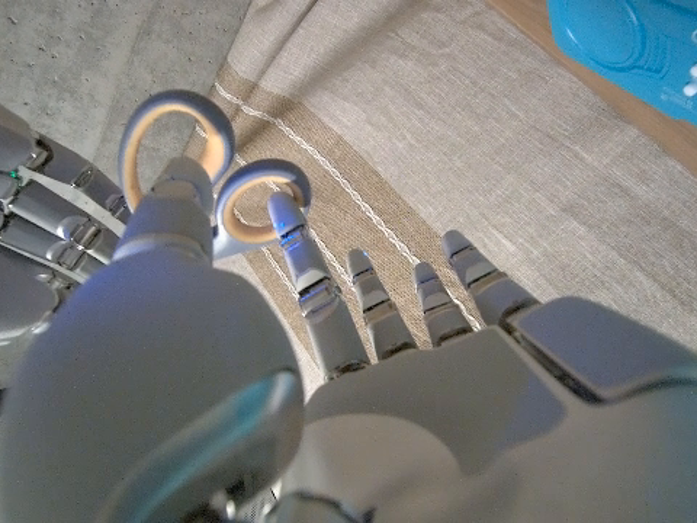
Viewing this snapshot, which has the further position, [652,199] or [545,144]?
[545,144]

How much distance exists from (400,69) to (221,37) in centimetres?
42.0

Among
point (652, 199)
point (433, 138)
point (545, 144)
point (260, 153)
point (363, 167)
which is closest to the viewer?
point (652, 199)

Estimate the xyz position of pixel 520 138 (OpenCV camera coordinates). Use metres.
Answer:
(0.232, -0.151, 0.430)

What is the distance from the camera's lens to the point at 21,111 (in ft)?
1.950

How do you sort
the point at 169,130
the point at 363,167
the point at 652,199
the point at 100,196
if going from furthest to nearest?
the point at 169,130
the point at 363,167
the point at 652,199
the point at 100,196

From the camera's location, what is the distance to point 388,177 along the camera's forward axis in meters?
0.530

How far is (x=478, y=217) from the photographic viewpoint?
1.502 ft

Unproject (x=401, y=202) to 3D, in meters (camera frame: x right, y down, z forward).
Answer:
(0.086, -0.086, 0.518)

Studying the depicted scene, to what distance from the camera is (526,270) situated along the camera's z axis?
16.77 inches

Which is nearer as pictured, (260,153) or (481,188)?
(481,188)

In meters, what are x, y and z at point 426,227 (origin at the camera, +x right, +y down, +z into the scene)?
(0.121, -0.048, 0.498)

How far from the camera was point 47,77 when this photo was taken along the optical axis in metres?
0.581

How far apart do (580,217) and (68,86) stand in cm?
85.4

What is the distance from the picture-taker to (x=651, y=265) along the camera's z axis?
1.177ft

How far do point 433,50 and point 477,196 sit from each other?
21.4cm

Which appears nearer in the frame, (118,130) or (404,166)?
(404,166)

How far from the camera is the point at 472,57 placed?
1.509 ft

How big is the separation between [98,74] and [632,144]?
0.852 m

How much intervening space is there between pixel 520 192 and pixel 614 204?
0.104 metres

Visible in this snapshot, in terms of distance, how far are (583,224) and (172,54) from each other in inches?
30.49

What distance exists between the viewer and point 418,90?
0.499 meters

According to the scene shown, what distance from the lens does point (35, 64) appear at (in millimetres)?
562
